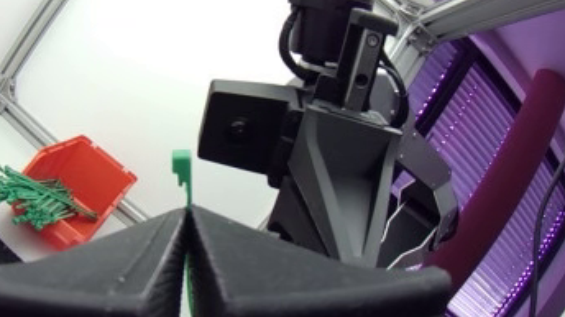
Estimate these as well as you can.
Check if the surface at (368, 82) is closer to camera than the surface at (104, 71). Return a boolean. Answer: true
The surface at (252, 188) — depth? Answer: 82.2 centimetres
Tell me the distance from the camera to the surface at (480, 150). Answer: 270.6 centimetres
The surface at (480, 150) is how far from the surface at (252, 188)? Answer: 252.3 centimetres
